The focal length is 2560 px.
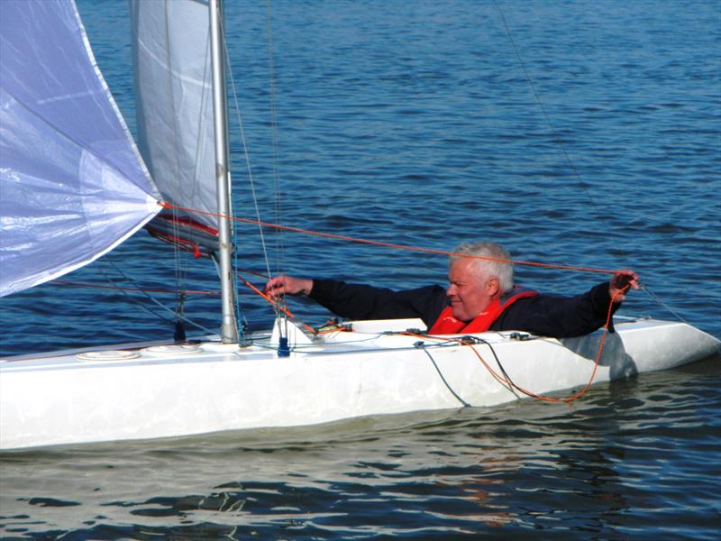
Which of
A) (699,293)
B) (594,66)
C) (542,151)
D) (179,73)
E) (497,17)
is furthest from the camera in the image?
(497,17)

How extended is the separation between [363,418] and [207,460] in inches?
42.0

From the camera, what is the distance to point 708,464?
11953 millimetres

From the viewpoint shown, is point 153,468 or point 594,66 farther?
point 594,66

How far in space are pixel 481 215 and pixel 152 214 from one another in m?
11.6

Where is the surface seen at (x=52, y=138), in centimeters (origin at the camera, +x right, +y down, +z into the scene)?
(-140, -60, 1166)

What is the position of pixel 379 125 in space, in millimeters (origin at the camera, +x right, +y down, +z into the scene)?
(239, -1788, 31656)

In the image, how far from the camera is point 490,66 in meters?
40.3

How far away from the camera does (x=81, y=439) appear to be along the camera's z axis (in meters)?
11.7

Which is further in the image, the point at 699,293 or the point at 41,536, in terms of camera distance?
the point at 699,293

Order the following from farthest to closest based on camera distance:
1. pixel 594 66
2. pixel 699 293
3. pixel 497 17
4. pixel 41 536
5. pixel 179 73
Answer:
pixel 497 17
pixel 594 66
pixel 699 293
pixel 179 73
pixel 41 536

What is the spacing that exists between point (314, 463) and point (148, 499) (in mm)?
1098

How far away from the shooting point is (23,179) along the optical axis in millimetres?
11625

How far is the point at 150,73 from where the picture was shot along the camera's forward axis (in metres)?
12.8

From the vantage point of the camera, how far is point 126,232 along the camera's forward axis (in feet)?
38.7

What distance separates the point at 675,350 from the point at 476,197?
1008cm

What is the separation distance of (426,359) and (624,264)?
307 inches

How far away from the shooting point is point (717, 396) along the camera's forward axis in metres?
14.1

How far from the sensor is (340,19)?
5050 cm

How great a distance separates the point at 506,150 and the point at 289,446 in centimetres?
1733

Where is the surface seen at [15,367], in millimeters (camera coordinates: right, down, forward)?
(-1587, 446, 11789)

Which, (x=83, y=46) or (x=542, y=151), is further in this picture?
(x=542, y=151)

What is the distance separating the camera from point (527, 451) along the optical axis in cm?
1226
